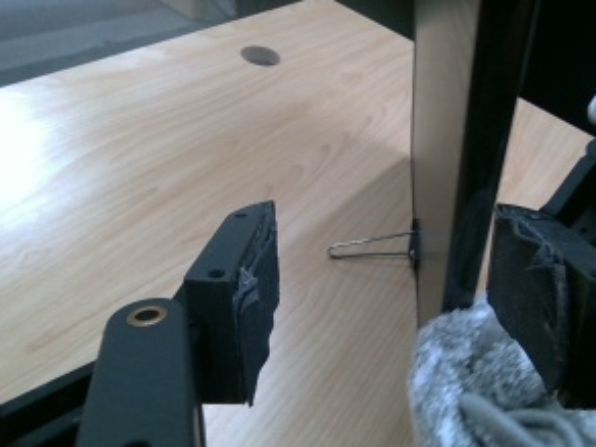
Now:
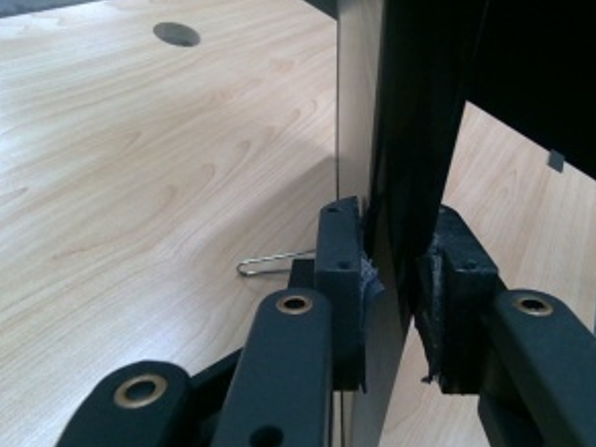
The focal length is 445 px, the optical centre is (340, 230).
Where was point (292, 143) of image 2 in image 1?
[367, 146]
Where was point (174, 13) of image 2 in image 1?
[257, 37]
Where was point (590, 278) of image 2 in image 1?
out of view
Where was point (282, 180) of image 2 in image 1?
[360, 178]
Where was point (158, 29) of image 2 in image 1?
[244, 53]
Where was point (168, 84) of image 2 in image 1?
[257, 99]
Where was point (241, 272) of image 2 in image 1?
[332, 255]
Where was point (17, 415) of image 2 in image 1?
hidden
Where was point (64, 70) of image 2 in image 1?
[174, 91]
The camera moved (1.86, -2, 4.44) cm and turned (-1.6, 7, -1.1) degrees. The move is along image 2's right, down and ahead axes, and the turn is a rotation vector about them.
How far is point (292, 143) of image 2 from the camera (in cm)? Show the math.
In image 1: (367, 146)
Lens distortion: small
With the camera's turn undone = (367, 146) rotated by (1.6, -7, 1.1) degrees = (314, 133)
Shift in x = 314 − 292 = 22 px
Pixels from centre = 314 − 340 = -26 px
Depth = (focal length × move right − pixels from centre × move ahead) ÷ shift = (445 × 1.86 − (-26) × 4.44) ÷ 22 = (827.7 − (-115.44)) ÷ 22 = 943.14 ÷ 22 = 42.9 cm
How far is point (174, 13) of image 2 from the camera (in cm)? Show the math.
In image 1: (257, 37)
Lens distortion: small
With the camera's turn undone = (257, 37) rotated by (1.6, -7, 1.1) degrees = (202, 14)
Shift in x = 202 − 174 = 28 px
Pixels from centre = 202 − 340 = -138 px
Depth = (focal length × move right − pixels from centre × move ahead) ÷ shift = (445 × 1.86 − (-138) × 4.44) ÷ 28 = (827.7 − (-612.72)) ÷ 28 = 1440.42 ÷ 28 = 51.4 cm
